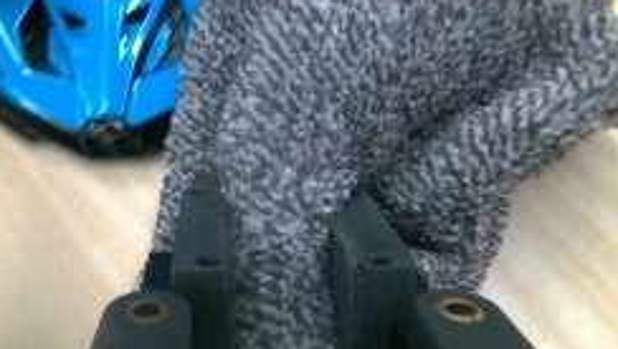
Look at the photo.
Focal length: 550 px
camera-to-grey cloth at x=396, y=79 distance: 0.087 m
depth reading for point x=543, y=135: 0.091 m
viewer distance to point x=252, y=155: 0.084 m
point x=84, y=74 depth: 0.115 m
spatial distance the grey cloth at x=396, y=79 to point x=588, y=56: 0.031 m
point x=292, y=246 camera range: 0.080 m
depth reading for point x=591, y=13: 0.095 m
